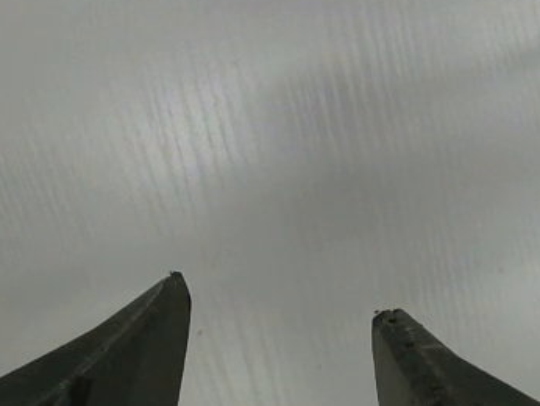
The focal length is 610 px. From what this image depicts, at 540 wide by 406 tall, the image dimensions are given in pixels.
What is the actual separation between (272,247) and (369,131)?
0.059 m

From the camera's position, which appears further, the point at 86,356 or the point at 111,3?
the point at 111,3

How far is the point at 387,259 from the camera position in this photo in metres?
0.243

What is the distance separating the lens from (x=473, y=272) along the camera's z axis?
243mm

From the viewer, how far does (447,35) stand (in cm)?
23.2

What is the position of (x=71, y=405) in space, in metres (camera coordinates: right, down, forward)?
(-0.027, 0.027, 0.082)

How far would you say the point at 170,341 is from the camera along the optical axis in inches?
5.25

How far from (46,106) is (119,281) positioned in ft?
0.239

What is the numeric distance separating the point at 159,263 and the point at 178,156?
0.141 feet

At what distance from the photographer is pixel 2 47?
23.8 centimetres

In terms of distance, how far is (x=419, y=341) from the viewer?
11.6 centimetres

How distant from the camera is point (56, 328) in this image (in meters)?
0.251

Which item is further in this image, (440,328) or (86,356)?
(440,328)

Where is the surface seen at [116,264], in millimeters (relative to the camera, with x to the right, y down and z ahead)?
(-61, 25, 247)

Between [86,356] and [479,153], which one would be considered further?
[479,153]

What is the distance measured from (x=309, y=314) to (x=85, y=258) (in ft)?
0.305

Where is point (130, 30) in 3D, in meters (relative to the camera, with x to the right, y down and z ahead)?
(-0.052, -0.064, 0.235)

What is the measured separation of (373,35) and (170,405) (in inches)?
6.28

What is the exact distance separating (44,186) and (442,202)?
0.513 ft

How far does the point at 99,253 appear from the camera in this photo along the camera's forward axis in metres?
0.246

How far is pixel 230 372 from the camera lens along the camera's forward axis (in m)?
0.251
